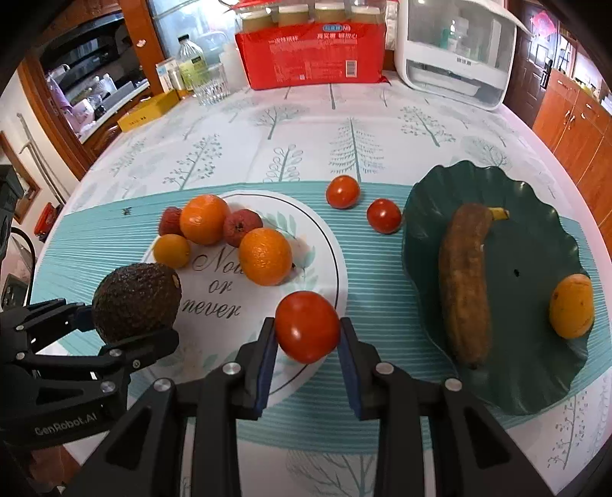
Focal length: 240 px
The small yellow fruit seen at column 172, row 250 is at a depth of one hundred sixty-nine millimetres.
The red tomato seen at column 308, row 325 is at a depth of one hundred three millimetres.
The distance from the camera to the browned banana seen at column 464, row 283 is one hundred sixteen millimetres.
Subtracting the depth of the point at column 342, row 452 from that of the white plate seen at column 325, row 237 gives seventy-eight millimetres.
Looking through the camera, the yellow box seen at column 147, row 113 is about four hundred fourteen millimetres away.
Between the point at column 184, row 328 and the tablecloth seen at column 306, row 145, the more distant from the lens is the tablecloth seen at column 306, row 145.
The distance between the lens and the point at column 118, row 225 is two hundred thirty-four millimetres.
